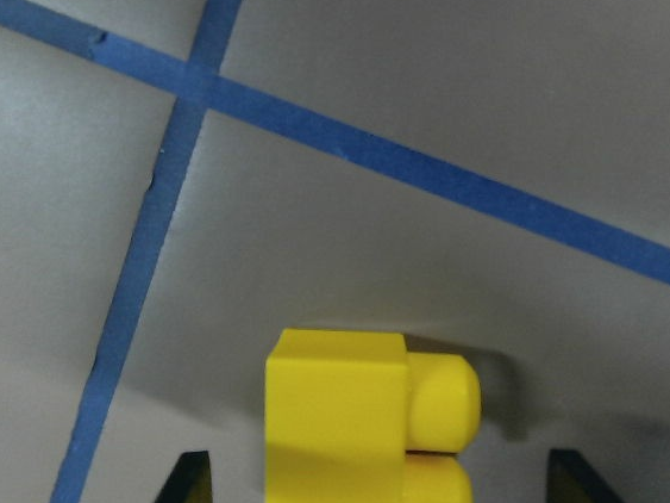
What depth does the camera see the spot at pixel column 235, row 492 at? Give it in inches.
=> approx. 7.2in
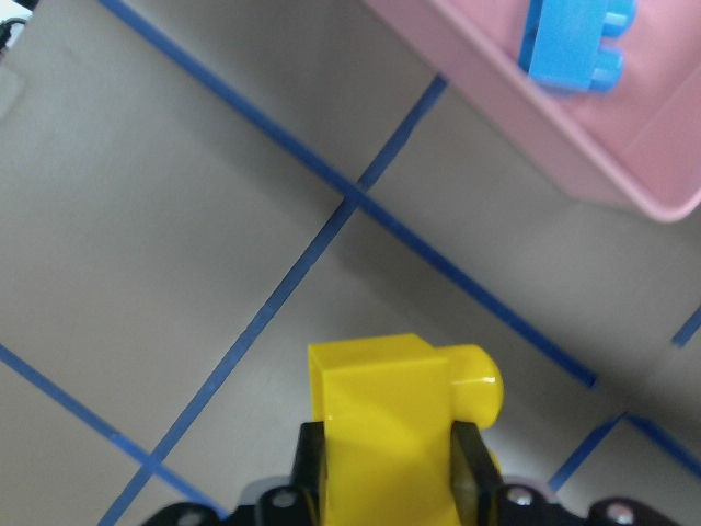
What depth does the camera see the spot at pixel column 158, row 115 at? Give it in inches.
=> approx. 13.3in
